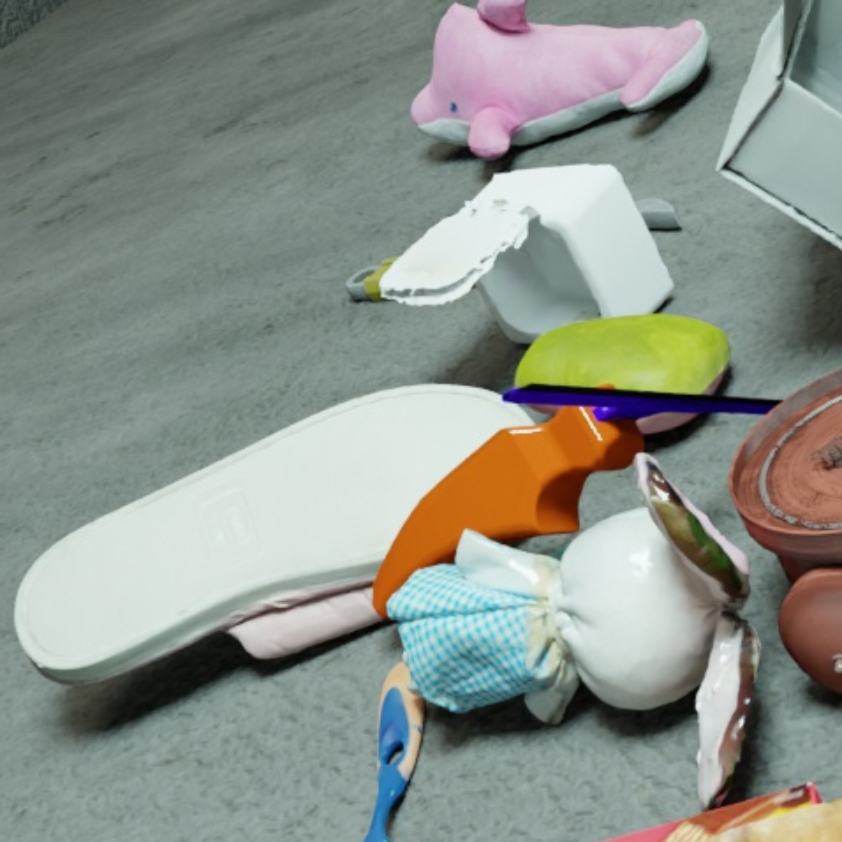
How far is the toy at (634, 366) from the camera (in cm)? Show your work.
Endpoints: (550, 329), (716, 391)
True span ≈ 9.1 cm
Span in pixels = √((716 − 550)² + (391 − 329)²) = 177 px
Focal length ≈ 1620 px
Distance from the camera = focal length × true span ÷ span in pixels = 1620 × 9.1 ÷ 177 = 83.3 cm
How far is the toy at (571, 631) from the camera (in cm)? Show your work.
Endpoints: (397, 629), (753, 629)
True span ≈ 14.4 cm
Span in pixels = 753 − 397 = 356 px
Distance from the camera = focal length × true span ÷ span in pixels = 1620 × 14.4 ÷ 356 = 65.5 cm
